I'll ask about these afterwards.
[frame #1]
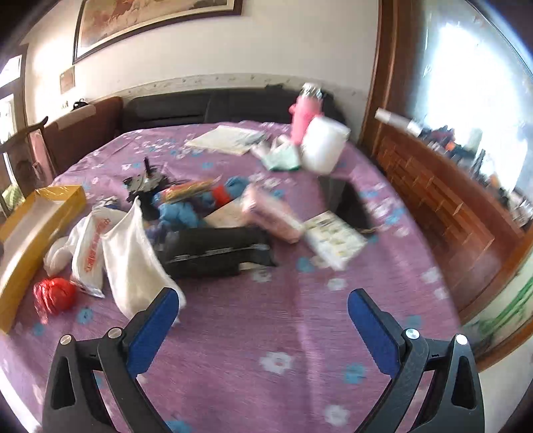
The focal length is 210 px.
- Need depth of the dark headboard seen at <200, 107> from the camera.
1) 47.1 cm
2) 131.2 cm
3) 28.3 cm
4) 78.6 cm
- 2
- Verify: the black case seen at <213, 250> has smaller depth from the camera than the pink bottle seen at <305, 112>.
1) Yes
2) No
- 1
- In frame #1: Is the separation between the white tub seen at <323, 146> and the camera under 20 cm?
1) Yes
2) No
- 2
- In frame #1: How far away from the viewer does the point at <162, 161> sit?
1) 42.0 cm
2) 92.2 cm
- 1
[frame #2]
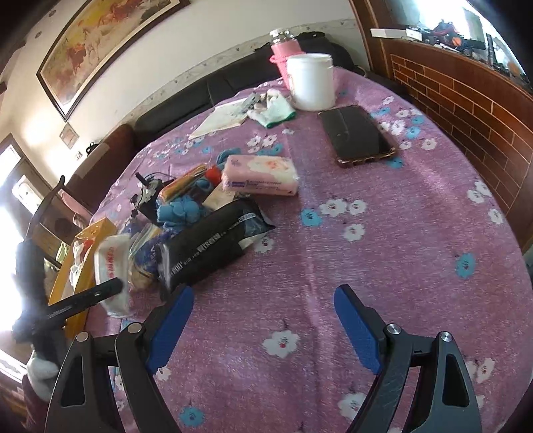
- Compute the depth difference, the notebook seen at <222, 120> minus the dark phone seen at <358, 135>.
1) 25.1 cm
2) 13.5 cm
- 1
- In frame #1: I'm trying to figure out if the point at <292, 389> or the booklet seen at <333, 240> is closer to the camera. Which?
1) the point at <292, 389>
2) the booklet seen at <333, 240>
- 1
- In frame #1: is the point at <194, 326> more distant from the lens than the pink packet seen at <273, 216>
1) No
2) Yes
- 1
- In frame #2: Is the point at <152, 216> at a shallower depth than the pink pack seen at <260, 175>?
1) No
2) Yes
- 1
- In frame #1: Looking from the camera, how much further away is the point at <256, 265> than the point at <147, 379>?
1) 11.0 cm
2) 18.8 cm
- 1
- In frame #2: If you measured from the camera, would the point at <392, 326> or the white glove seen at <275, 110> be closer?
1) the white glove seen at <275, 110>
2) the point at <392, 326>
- 2
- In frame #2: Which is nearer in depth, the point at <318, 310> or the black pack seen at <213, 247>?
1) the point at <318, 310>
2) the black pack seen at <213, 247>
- 1
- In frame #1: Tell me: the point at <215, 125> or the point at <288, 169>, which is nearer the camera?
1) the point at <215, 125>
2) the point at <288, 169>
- 2
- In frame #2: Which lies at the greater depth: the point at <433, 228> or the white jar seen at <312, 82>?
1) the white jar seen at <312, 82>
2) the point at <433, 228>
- 1
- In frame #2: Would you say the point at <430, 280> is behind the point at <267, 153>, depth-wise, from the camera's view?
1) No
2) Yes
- 1
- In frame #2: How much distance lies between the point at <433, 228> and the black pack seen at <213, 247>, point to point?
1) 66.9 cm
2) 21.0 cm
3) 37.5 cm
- 2
